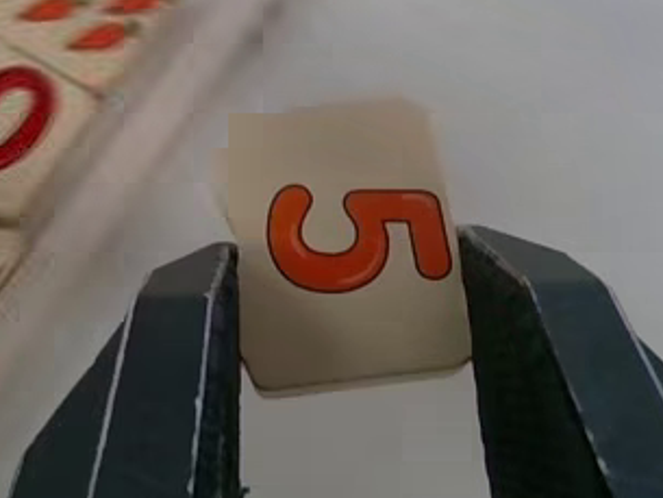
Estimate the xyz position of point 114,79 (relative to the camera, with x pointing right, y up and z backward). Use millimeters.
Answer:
(-39, 30, -148)

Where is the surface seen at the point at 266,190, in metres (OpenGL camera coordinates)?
(-0.008, 0.007, -0.104)

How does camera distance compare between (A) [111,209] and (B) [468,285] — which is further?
(A) [111,209]

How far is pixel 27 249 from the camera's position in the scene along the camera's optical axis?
0.446 ft

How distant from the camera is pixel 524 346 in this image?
7.8cm

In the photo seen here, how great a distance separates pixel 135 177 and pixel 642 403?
0.328 ft

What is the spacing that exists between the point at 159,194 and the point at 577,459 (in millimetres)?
97

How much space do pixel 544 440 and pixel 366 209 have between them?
0.132ft

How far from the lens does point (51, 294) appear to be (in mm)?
136

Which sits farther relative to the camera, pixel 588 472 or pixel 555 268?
pixel 555 268

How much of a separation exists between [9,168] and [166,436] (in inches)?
3.52

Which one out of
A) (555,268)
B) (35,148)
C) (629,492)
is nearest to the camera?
(629,492)

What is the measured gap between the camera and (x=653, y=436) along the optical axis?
0.214 ft

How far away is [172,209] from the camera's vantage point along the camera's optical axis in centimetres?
14.6

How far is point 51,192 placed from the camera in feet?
0.458

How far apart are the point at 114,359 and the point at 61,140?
0.264 ft

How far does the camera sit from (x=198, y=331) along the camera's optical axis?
0.076 m

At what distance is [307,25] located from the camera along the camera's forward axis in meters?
0.163

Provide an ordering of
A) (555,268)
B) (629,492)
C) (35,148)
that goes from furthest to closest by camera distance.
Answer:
(35,148), (555,268), (629,492)

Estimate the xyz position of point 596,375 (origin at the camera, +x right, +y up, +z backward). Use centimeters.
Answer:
(2.1, -1.0, -6.9)

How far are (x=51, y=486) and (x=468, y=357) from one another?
53 mm

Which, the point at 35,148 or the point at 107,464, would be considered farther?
the point at 35,148

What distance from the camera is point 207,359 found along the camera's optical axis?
7.2cm
